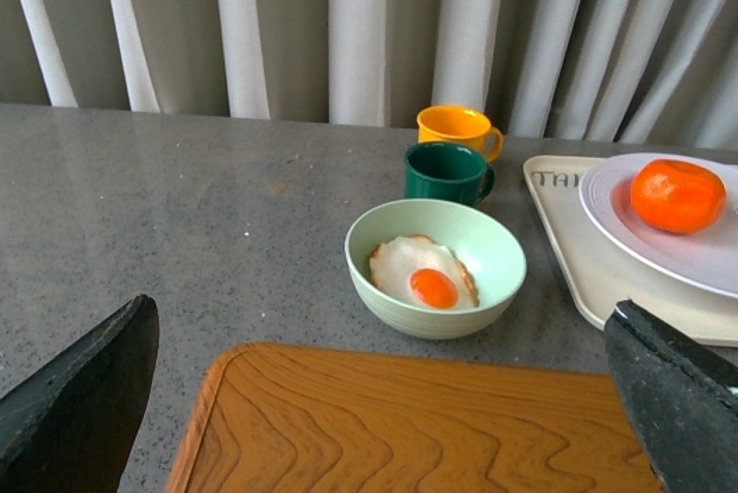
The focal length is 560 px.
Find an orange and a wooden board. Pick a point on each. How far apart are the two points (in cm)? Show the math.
Orange: pixel (680, 197), depth ≈ 47.6 cm
Wooden board: pixel (304, 435), depth ≈ 32.1 cm
Gap across the image ≈ 34.6 cm
Depth gap = 47.6 - 32.1 = 15.5 cm
Distance = √(gap across the image² + depth gap²) = √(34.6² + 15.5²) = 37.9 cm
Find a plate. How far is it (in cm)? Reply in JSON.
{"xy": [726, 259], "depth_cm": 48.0}
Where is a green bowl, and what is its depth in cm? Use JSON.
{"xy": [482, 242], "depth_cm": 44.0}
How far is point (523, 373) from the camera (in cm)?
36.2
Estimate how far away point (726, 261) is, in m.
0.476
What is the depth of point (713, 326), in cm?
41.5
